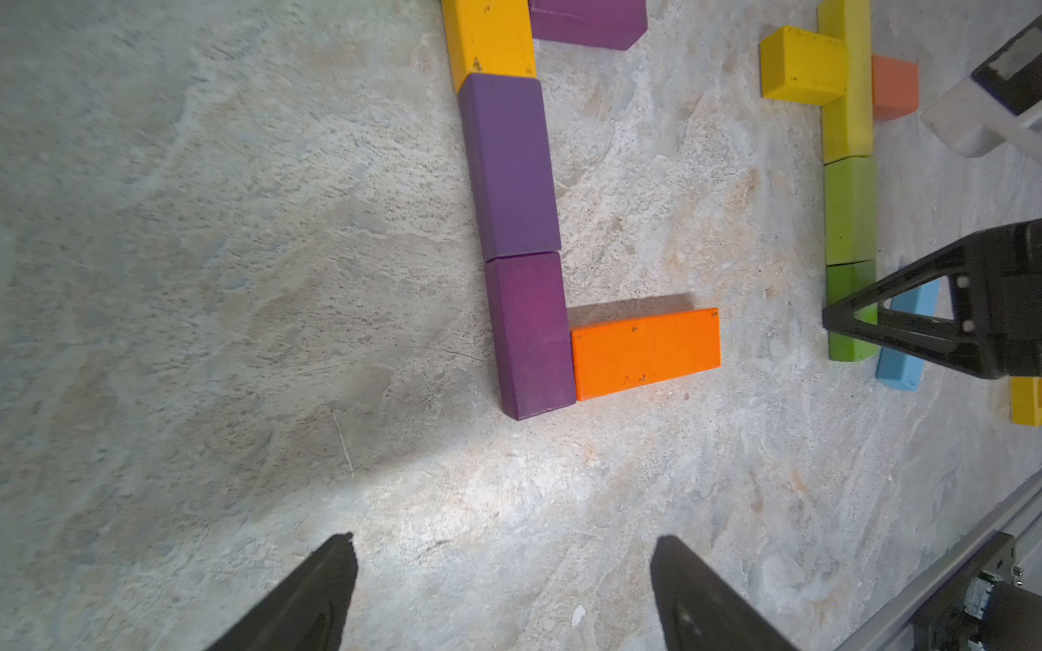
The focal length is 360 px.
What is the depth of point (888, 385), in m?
0.272
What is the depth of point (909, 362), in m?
0.262
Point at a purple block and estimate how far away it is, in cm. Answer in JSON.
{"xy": [522, 281], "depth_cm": 13.7}
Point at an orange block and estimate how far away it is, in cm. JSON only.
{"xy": [627, 353], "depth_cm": 15.8}
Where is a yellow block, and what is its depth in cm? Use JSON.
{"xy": [486, 25], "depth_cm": 12.5}
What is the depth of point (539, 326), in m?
0.140
